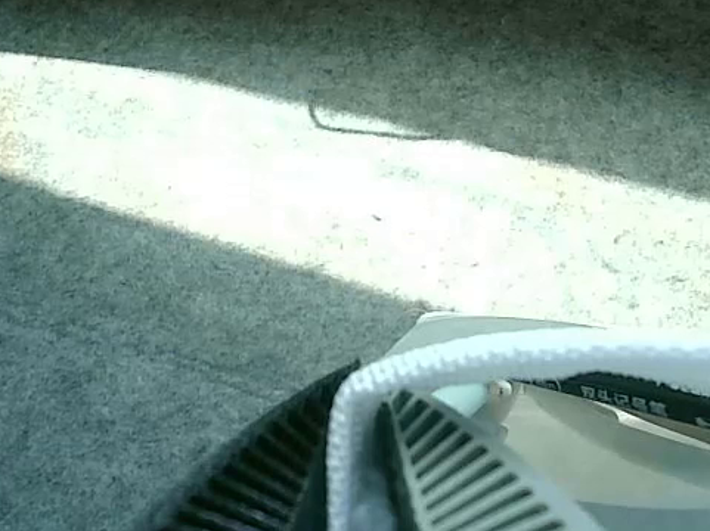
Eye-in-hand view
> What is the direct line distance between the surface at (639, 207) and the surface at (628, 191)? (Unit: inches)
About 0.4in
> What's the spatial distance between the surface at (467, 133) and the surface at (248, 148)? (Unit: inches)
About 4.2in
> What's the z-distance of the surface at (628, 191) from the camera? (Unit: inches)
About 12.2in
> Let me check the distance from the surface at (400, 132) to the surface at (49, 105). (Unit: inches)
About 6.8in
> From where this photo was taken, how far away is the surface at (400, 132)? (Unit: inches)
About 12.8in
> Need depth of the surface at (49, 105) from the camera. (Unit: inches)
About 13.2in
